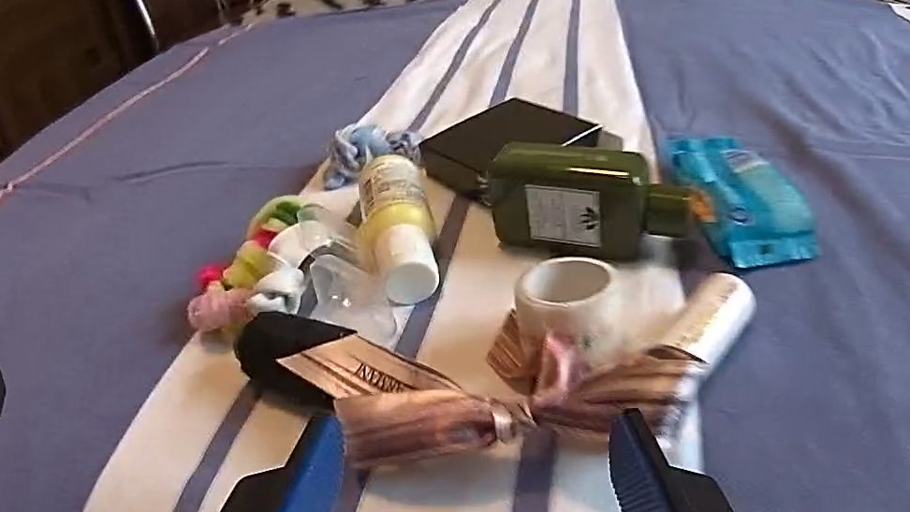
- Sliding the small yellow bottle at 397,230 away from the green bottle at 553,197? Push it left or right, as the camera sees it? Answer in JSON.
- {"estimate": "left"}
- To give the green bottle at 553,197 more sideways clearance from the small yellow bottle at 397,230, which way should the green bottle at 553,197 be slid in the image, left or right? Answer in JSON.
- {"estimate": "right"}
